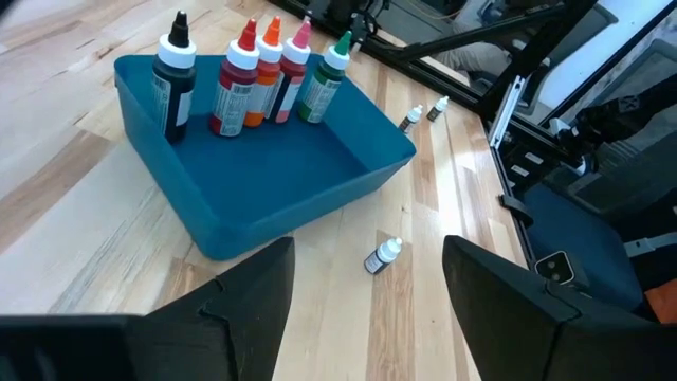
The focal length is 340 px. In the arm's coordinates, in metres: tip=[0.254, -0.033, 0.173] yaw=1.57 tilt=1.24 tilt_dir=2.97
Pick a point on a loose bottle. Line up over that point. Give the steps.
Loose bottle: at (383, 254)
Spot straight below the gripper: below the picture
Offset right in the picture ≈ 0.102 m
Offset up in the picture ≈ 0.135 m
Picture right, in the arm's axes = (cos(yaw), sin(yaw)) = (cos(1.57), sin(1.57)) = (0.001, 1.000)
Picture up, in the arm's axes = (-sin(yaw), cos(yaw)) = (-1.000, 0.001)
Move = offset right × picture right + offset up × picture up = 0.102 × (0.001, 1.000) + 0.135 × (-1.000, 0.001) = (-0.135, 0.102) m
Goal = tip + move = (0.254, -0.033) + (-0.135, 0.102) = (0.119, 0.069) m
Distance to move = √((-0.135)² + 0.102²) = 0.169 m
Lined up to begin with (within 0.02 m)? 0.169 ≥ 0.02, so no
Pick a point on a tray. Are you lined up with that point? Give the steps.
Tray: at (264, 174)
Spot straight below the gripper: below the picture
Offset right in the picture ≈ -0.019 m
Offset up in the picture ≈ 0.216 m
Picture right, in the arm's axes = (cos(yaw), sin(yaw)) = (cos(1.57), sin(1.57)) = (0.001, 1.000)
Picture up, in the arm's axes = (-sin(yaw), cos(yaw)) = (-1.000, 0.001)
Move = offset right × picture right + offset up × picture up = -0.019 × (0.001, 1.000) + 0.216 × (-1.000, 0.001) = (-0.216, -0.019) m
Goal = tip + move = (0.254, -0.033) + (-0.216, -0.019) = (0.038, -0.052) m
Distance to move = √((-0.216)² + (-0.019)²) = 0.217 m
Lined up (within 0.02 m)? 0.217 ≥ 0.02, so no
